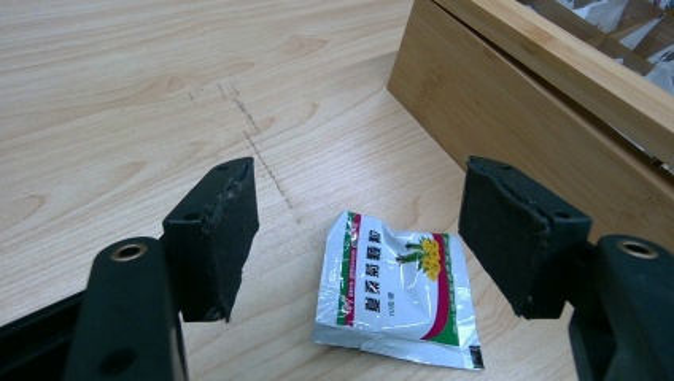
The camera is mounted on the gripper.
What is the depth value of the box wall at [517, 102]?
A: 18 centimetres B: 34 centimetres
A
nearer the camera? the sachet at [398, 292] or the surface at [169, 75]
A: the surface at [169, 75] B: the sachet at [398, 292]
B
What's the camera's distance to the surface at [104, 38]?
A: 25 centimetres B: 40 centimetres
A
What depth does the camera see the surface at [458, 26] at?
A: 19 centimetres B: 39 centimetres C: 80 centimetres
A
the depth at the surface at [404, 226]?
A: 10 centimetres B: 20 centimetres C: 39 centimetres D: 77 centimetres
B
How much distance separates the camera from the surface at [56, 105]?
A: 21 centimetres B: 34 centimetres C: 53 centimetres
A
